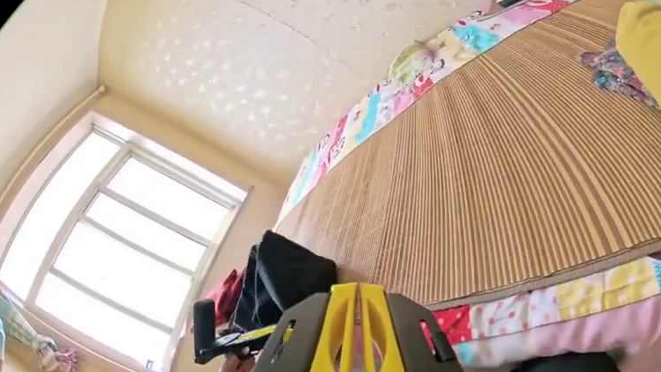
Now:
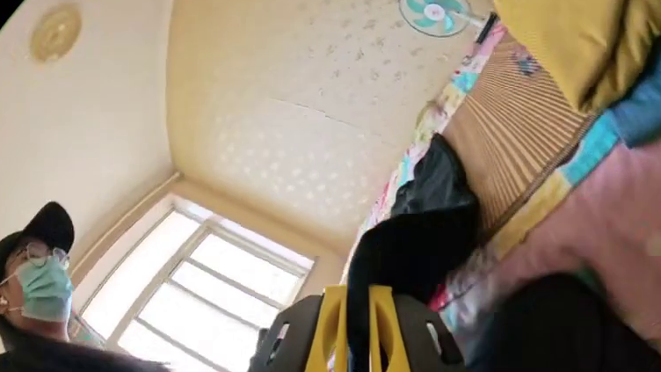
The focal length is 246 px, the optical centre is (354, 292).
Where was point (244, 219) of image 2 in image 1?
[172, 140]
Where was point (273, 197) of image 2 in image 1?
[208, 116]
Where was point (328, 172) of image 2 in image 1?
[278, 94]
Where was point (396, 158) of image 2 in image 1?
[362, 91]
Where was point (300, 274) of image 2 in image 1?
[230, 206]
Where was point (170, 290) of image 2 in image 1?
[85, 230]
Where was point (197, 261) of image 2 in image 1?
[115, 192]
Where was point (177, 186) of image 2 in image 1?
[100, 103]
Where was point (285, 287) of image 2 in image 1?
[213, 220]
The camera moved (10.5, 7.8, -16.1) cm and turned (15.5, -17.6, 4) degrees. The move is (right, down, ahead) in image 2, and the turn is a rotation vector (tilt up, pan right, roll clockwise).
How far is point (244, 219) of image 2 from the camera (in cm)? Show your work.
Match in image 1: (172, 140)
Lens distortion: too large to triangulate
Estimated depth ~ 274.1 cm
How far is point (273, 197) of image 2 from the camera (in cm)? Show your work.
Match in image 1: (208, 116)
Lens distortion: too large to triangulate
Estimated depth ~ 261.1 cm
